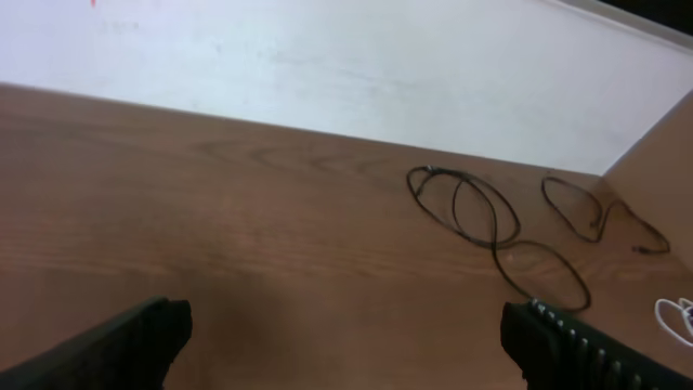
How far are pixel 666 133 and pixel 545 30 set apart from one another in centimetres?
49.3

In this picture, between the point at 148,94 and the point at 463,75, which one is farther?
the point at 463,75

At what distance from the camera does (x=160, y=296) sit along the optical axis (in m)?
0.417

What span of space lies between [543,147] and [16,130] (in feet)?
3.530

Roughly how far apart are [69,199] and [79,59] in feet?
0.836

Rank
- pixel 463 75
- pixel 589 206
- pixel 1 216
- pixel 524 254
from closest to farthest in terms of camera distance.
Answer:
1. pixel 1 216
2. pixel 524 254
3. pixel 463 75
4. pixel 589 206

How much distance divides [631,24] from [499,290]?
61.2 cm

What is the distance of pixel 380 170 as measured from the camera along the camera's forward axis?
0.720m

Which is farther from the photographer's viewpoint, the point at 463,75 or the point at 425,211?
the point at 463,75

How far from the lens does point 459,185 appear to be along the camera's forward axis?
0.768 metres

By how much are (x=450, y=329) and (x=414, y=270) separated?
103 millimetres

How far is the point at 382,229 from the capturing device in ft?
1.992

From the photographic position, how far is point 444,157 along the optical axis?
0.830 m

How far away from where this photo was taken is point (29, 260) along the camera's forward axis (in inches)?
15.77

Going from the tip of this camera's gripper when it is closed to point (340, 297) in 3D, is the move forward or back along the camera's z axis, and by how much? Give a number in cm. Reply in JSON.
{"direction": "forward", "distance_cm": 39.4}

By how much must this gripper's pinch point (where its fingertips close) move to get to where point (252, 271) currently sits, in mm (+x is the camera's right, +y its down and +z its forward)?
(-129, 70, 382)

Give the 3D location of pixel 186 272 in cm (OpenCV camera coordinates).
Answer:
(-20.7, 9.9, 44.8)

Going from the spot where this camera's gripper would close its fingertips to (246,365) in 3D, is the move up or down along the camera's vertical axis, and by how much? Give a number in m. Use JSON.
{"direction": "down", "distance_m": 0.158}

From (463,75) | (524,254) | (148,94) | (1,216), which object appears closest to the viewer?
(1,216)

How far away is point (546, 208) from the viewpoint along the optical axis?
0.811 metres

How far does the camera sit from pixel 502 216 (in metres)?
0.738

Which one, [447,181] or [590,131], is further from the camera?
[590,131]

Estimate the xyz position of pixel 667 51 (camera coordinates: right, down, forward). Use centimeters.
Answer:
(70.2, -31.7, 76.7)

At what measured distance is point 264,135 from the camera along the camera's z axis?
0.687m

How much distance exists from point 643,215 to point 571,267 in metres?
0.414

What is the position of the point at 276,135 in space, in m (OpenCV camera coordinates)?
(-0.143, -0.117, 0.697)

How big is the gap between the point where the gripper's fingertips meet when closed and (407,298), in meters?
0.451
